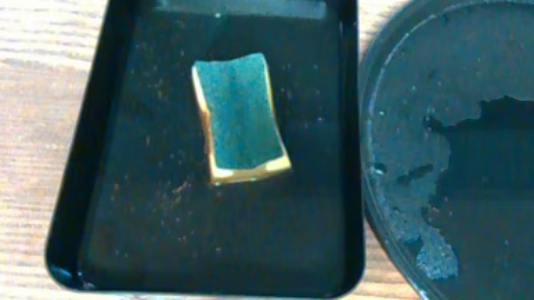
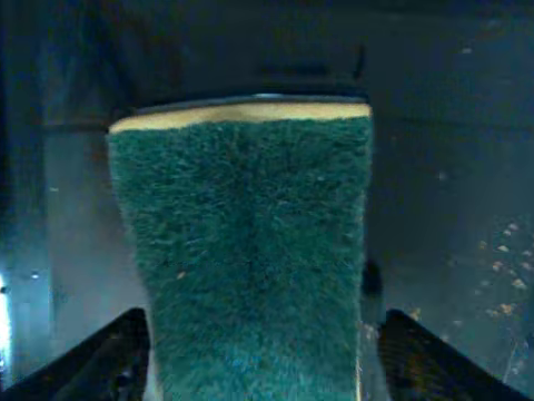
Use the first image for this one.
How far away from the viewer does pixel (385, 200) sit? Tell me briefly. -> Around 32.2 centimetres.
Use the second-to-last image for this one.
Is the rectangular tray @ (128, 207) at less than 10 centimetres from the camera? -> no
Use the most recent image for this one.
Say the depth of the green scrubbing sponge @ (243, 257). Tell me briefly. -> Estimated at 8.1 centimetres.
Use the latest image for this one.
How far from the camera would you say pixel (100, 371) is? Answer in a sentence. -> The depth is 6.8 centimetres.
